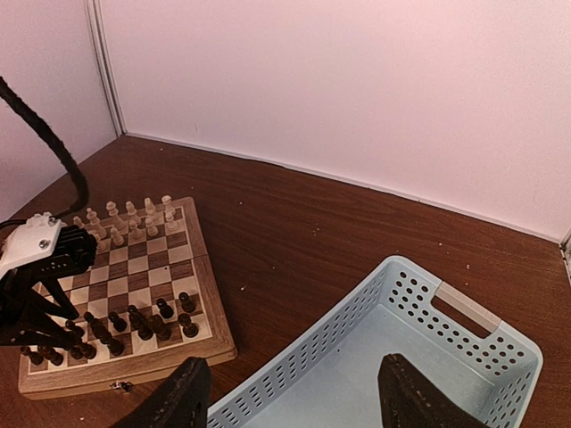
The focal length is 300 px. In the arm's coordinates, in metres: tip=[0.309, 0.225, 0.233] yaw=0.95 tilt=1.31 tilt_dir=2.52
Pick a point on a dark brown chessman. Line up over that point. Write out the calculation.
Dark brown chessman: at (189, 327)
Where the gripper would land: below the picture
Gap right in the picture ≈ -0.115 m
Gap up in the picture ≈ 0.119 m
Picture right, in the arm's axes = (cos(yaw), sin(yaw)) = (cos(0.95), sin(0.95)) = (0.582, 0.813)
Picture up, in the arm's axes = (-sin(yaw), cos(yaw)) = (-0.813, 0.582)
Move = gap right · picture right + gap up · picture up = -0.115 · (0.582, 0.813) + 0.119 · (-0.813, 0.582) = (-0.164, -0.024) m
New position = tip + move = (0.309, 0.225) + (-0.164, -0.024) = (0.145, 0.201) m
Distance to move = √((-0.164)² + (-0.024)²) = 0.166 m
Lined up to begin with (within 0.02 m)? 0.166 ≥ 0.02, so no
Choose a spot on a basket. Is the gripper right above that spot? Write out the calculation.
Basket: at (319, 382)
Where the gripper would land: below the picture
Gap right in the picture ≈ 0.024 m
Gap up in the picture ≈ 0.071 m
Picture right, in the arm's axes = (cos(yaw), sin(yaw)) = (cos(0.95), sin(0.95)) = (0.582, 0.813)
Picture up, in the arm's axes = (-sin(yaw), cos(yaw)) = (-0.813, 0.582)
Move = gap right · picture right + gap up · picture up = 0.024 · (0.582, 0.813) + 0.071 · (-0.813, 0.582) = (-0.044, 0.061) m
New position = tip + move = (0.309, 0.225) + (-0.044, 0.061) = (0.265, 0.286) m
Distance to move = √((-0.044)² + 0.061²) = 0.075 m
Lined up (within 0.02 m)? 0.075 ≥ 0.02, so no
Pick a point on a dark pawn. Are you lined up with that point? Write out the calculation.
Dark pawn: at (165, 309)
Where the gripper would land: below the picture
Gap right in the picture ≈ -0.148 m
Gap up in the picture ≈ 0.139 m
Picture right, in the arm's axes = (cos(yaw), sin(yaw)) = (cos(0.95), sin(0.95)) = (0.582, 0.813)
Picture up, in the arm's axes = (-sin(yaw), cos(yaw)) = (-0.813, 0.582)
Move = gap right · picture right + gap up · picture up = -0.148 · (0.582, 0.813) + 0.139 · (-0.813, 0.582) = (-0.199, -0.039) m
New position = tip + move = (0.309, 0.225) + (-0.199, -0.039) = (0.110, 0.186) m
Distance to move = √((-0.199)² + (-0.039)²) = 0.203 m
Lined up (within 0.02 m)? 0.203 ≥ 0.02, so no
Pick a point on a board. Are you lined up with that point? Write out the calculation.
Board: at (167, 263)
Where the gripper would land: below the picture
Gap right in the picture ≈ -0.170 m
Gap up in the picture ≈ 0.218 m
Picture right, in the arm's axes = (cos(yaw), sin(yaw)) = (cos(0.95), sin(0.95)) = (0.582, 0.813)
Picture up, in the arm's axes = (-sin(yaw), cos(yaw)) = (-0.813, 0.582)
Move = gap right · picture right + gap up · picture up = -0.170 · (0.582, 0.813) + 0.218 · (-0.813, 0.582) = (-0.276, -0.011) m
New position = tip + move = (0.309, 0.225) + (-0.276, -0.011) = (0.033, 0.214) m
Distance to move = √((-0.276)² + (-0.011)²) = 0.276 m
Lined up (within 0.02 m)? 0.276 ≥ 0.02, so no
